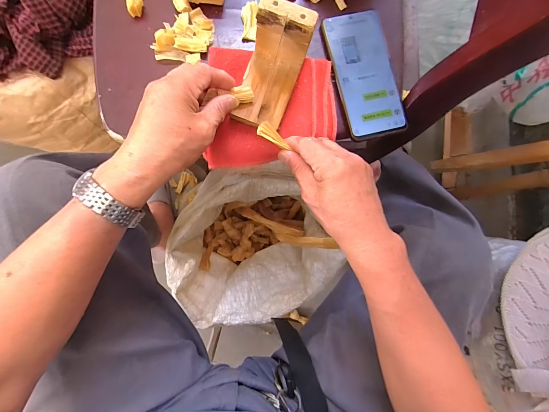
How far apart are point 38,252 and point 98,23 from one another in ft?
0.95

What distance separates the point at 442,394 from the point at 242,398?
0.680ft

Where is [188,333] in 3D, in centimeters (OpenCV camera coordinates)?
(-12.6, 18.6, 40.9)

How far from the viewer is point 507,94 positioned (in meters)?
0.55

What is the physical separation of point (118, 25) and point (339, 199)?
344 mm

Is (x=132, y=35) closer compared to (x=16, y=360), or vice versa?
(x=16, y=360)

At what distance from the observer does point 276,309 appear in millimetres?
536

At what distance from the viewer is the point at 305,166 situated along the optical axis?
0.984 ft

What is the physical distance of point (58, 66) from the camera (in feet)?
1.64

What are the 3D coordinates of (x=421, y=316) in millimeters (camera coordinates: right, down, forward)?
(135, 101, 262)

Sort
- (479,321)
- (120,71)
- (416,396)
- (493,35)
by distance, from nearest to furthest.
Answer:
(493,35), (416,396), (120,71), (479,321)

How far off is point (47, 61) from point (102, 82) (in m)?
0.27

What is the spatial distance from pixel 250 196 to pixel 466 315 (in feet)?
1.20

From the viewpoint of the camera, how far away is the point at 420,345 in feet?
0.84

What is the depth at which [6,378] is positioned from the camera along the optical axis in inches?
7.90

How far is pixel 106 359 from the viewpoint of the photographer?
1.008ft

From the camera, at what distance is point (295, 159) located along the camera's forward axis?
30.6 cm

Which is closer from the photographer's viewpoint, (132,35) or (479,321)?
(132,35)

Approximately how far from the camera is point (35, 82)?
50.0 cm

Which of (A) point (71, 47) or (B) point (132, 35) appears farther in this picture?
(A) point (71, 47)

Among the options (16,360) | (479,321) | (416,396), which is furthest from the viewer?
(479,321)

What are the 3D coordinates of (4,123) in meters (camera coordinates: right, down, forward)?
(-0.481, -0.147, 0.488)

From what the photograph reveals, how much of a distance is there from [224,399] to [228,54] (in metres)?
0.40
